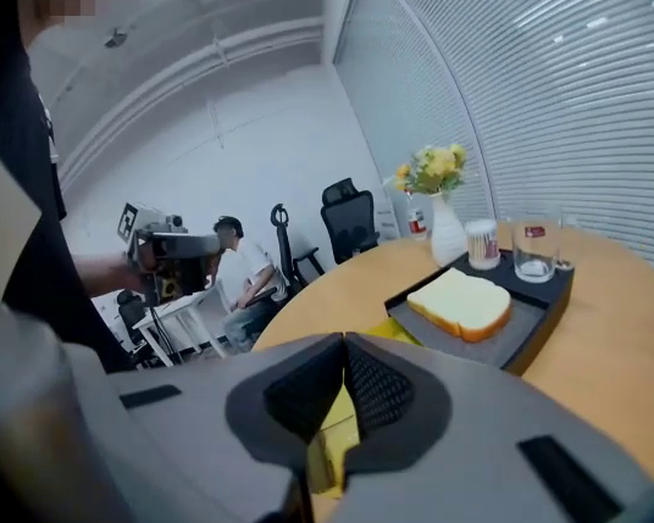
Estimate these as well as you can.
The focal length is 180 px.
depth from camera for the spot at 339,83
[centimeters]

Its depth is about 140.3 centimeters.

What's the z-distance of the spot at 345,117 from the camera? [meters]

1.638 meters.

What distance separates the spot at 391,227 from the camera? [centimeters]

Maybe 180.6 centimeters.

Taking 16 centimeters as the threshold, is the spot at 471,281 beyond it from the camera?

yes

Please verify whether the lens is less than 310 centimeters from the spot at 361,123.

yes

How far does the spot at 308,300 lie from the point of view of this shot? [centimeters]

I'd estimate 62.9 centimeters.

